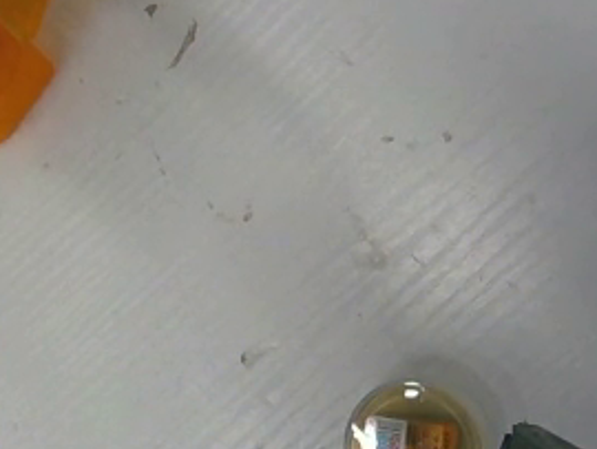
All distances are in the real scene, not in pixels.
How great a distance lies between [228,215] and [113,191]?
40 mm

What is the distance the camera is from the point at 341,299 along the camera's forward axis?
25.4cm

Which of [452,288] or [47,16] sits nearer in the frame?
[452,288]

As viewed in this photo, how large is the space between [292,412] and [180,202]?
7.4 cm

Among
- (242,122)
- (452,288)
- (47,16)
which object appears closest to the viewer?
(452,288)

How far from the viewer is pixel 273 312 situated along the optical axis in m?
0.26

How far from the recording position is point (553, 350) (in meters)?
0.24

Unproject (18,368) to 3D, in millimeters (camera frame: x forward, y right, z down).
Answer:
(283, -95, 48)

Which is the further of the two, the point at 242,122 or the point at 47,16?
the point at 47,16

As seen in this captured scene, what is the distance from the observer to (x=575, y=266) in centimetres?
23.7

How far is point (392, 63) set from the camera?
0.836 ft

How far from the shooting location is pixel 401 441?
0.761 ft

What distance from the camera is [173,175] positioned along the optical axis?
27.1 centimetres

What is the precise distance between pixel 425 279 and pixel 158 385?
9.1 cm

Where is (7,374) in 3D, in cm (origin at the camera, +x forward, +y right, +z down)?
(28.4, -9.9, 5.1)

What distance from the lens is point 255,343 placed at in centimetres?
26.1

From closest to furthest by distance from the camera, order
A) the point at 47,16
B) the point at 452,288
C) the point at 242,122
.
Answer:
the point at 452,288 → the point at 242,122 → the point at 47,16

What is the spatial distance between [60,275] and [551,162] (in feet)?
0.51

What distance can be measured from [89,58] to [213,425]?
12.4 centimetres

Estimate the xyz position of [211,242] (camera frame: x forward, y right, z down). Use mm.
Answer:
(267, -27, 6)

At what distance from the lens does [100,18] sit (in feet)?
0.92

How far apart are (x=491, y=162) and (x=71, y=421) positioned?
0.15 meters
